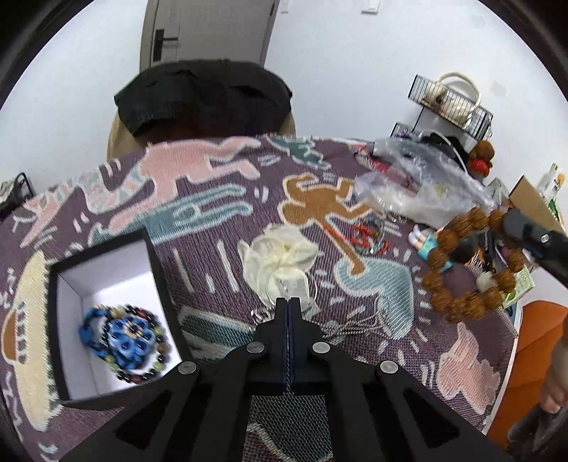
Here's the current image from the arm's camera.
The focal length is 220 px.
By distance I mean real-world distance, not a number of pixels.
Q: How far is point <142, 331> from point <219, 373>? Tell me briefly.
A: About 4.8 inches.
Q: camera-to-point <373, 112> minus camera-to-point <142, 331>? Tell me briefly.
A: by 24.5 inches
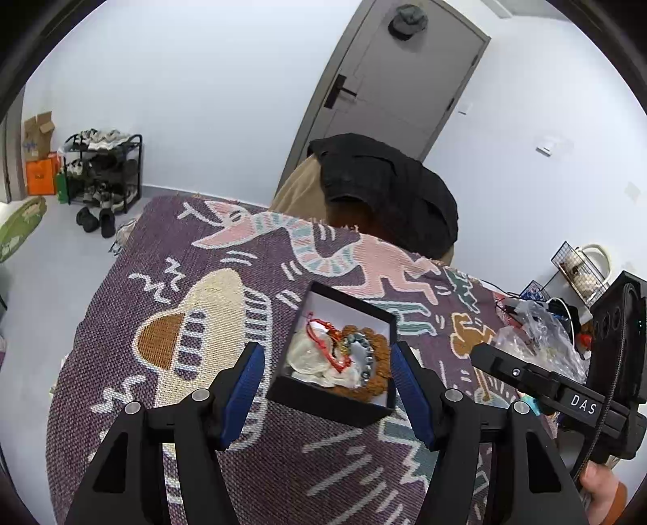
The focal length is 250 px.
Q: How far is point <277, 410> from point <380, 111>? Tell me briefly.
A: About 65.4 inches.
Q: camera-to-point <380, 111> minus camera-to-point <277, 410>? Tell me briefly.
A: by 42.6 inches
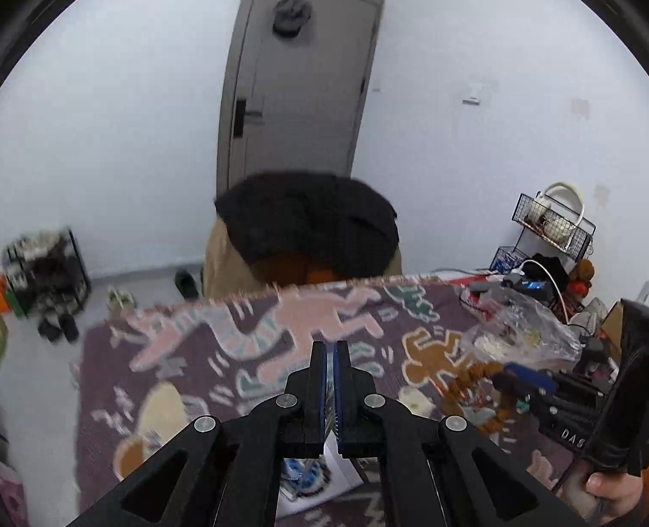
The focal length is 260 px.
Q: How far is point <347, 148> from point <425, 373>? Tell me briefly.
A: About 63.5 inches.
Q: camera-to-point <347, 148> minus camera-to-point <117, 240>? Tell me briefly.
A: by 15.1 inches
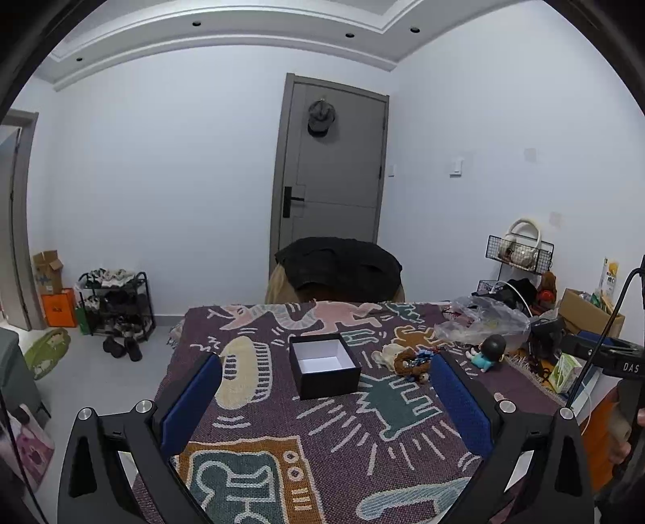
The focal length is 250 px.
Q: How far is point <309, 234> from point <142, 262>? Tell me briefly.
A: About 54.1 inches.
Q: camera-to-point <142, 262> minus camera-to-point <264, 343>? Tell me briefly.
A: by 40.6 inches
